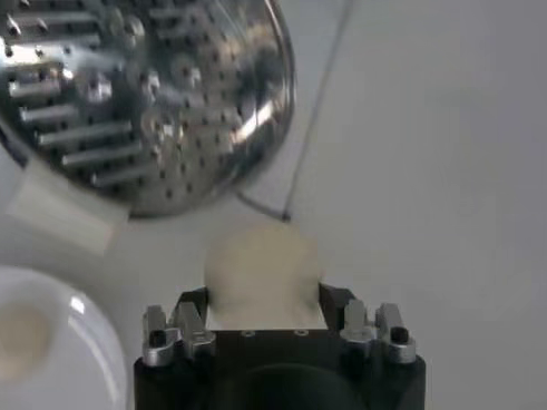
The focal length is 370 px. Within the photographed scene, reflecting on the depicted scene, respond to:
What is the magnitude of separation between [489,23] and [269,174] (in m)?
0.68

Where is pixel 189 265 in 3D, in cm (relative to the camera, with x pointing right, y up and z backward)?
(-12.4, -9.0, -53.5)

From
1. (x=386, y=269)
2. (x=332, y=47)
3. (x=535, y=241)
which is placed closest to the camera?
(x=386, y=269)

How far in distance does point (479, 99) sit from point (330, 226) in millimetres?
508

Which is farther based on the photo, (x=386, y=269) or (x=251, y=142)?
(x=386, y=269)

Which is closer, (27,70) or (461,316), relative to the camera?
(27,70)

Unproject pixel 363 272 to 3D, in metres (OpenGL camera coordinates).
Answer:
(0.155, -0.117, -0.646)

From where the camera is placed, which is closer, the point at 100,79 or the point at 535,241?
the point at 100,79

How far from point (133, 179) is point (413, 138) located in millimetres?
566

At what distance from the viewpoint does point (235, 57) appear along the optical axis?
1.433 ft

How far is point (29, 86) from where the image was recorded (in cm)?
31.8

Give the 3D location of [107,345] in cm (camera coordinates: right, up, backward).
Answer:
(-21.0, -17.8, -44.6)

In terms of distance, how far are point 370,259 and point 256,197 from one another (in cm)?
22.9

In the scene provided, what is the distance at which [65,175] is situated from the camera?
11.19 inches

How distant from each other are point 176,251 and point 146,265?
4.8 cm

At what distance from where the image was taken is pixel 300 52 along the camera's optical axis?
2.261 feet

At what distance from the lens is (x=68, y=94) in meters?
0.34

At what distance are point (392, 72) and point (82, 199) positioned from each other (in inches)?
24.85

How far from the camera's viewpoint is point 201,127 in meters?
0.41

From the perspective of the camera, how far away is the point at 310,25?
713 millimetres

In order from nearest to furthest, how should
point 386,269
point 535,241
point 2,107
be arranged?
point 2,107 < point 386,269 < point 535,241

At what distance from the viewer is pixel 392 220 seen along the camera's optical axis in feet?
2.23

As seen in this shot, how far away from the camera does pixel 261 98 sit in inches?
16.60
